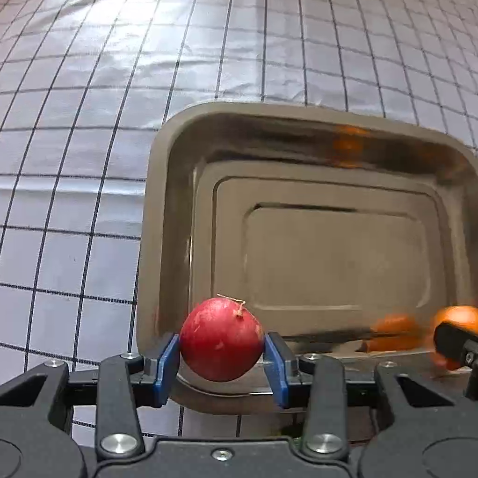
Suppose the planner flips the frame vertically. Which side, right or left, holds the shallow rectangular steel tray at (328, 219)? right
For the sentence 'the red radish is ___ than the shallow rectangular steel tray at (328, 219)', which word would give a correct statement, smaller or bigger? smaller
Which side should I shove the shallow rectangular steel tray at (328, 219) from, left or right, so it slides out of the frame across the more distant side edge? right
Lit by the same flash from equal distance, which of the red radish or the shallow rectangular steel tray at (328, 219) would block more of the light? the shallow rectangular steel tray
